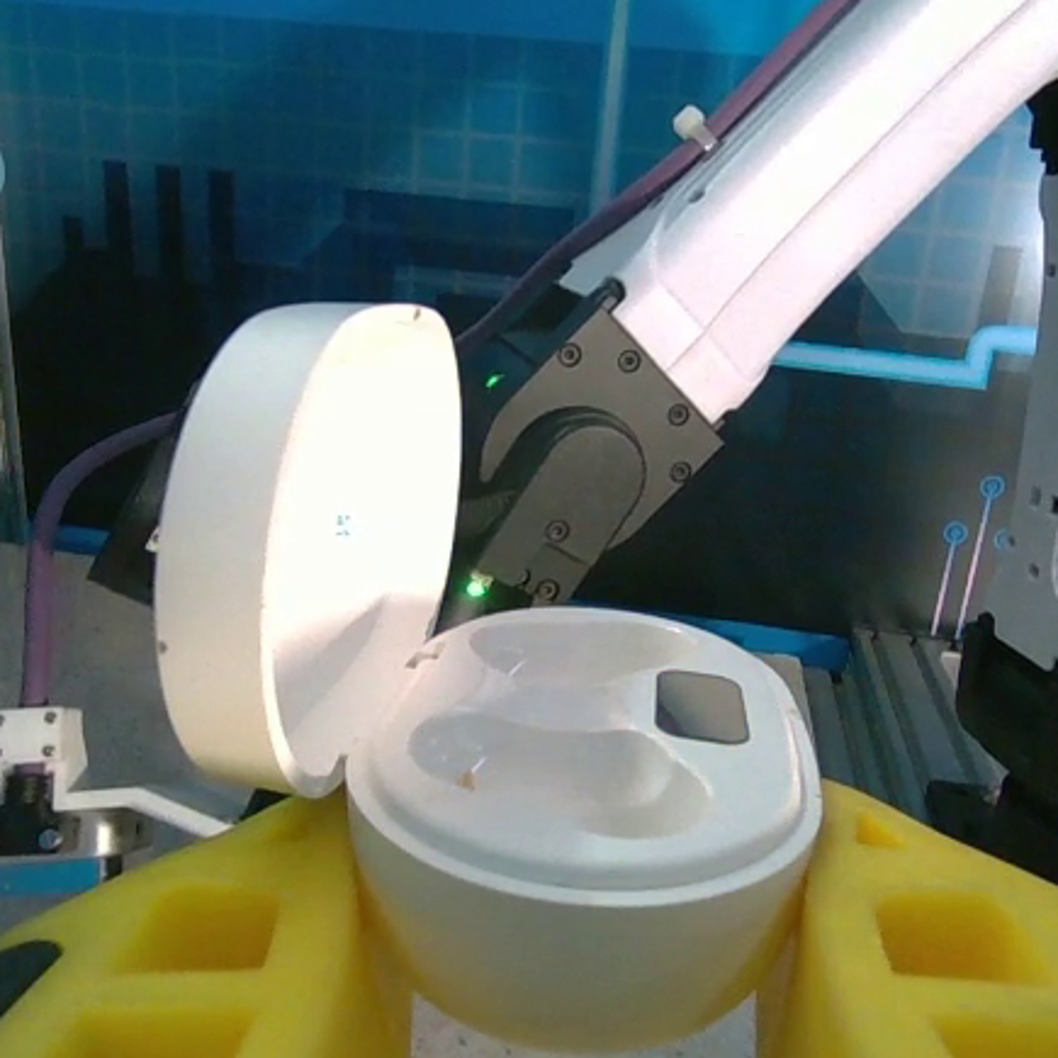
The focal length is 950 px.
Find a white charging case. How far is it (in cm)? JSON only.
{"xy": [582, 818], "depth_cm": 6.8}
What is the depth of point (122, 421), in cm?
78.6
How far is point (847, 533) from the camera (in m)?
0.72
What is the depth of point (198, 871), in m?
0.07
